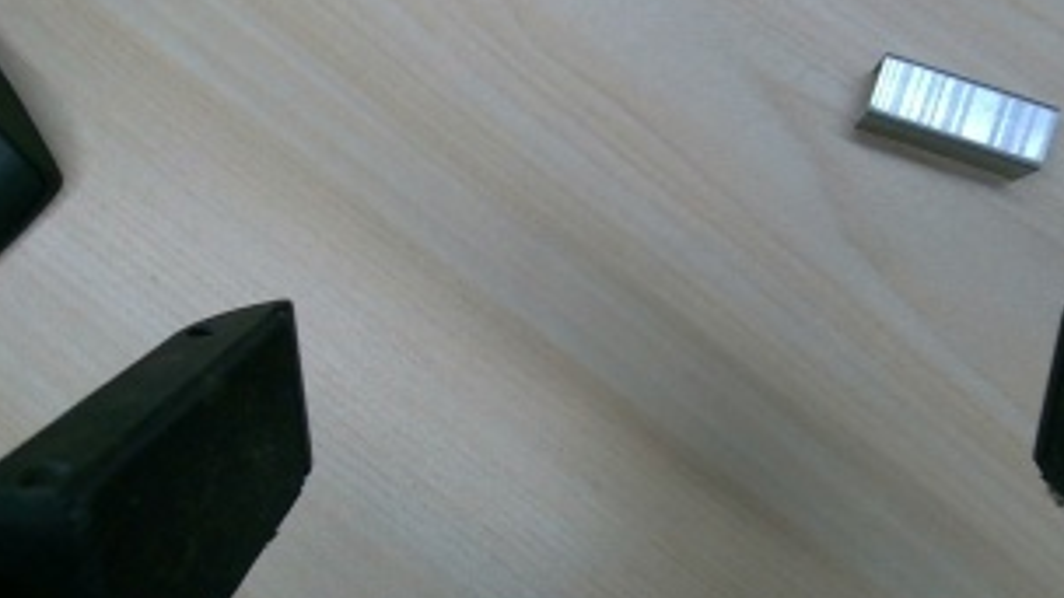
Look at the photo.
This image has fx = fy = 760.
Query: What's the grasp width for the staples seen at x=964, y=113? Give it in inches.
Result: The true width of the staples seen at x=964, y=113 is 0.6 in.
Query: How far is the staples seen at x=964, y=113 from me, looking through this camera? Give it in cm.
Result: Measured from the camera, the staples seen at x=964, y=113 is 14.3 cm away.
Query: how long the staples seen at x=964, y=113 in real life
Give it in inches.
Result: Judging from the image, the staples seen at x=964, y=113 is about 1.4 in long.
